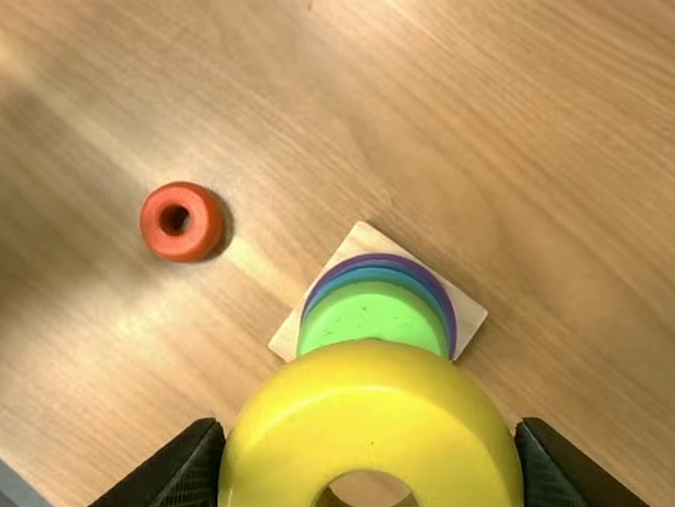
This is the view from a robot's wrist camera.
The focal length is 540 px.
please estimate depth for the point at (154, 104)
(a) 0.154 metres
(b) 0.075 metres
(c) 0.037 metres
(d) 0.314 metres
(d)
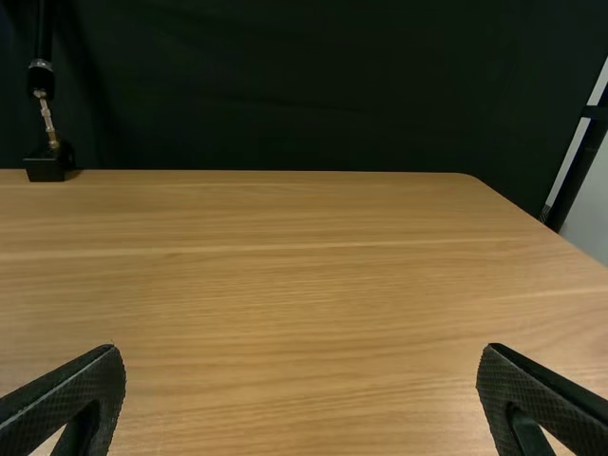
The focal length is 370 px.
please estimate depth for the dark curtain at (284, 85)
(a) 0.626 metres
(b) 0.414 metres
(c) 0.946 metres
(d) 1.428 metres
(a)
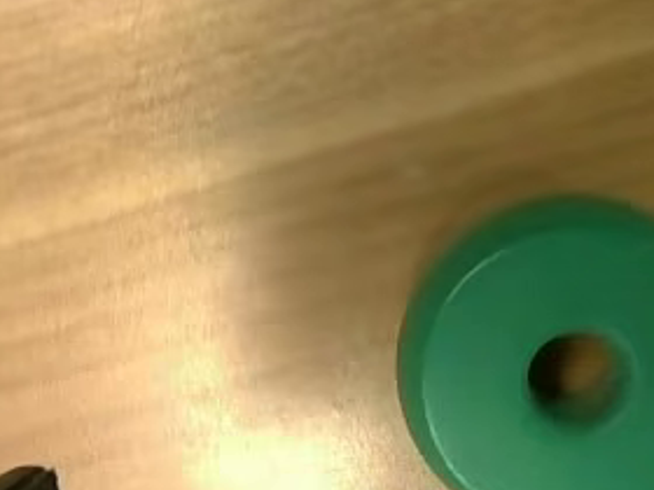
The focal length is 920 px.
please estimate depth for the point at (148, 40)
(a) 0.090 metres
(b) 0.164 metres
(b)
